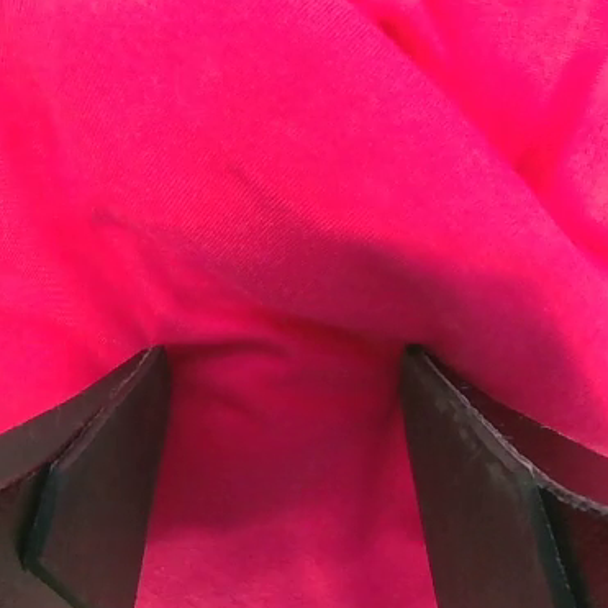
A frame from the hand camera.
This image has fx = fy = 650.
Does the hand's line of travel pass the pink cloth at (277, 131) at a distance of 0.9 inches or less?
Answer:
No.
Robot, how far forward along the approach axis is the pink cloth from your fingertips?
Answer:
Moving straight along its axis, the tool tip reaches the level of the pink cloth after 0.5 inches.
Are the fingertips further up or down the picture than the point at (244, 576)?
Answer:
In the picture, the fingertips appear further up.
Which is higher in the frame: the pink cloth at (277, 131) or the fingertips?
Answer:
The pink cloth at (277, 131) is higher in the frame.
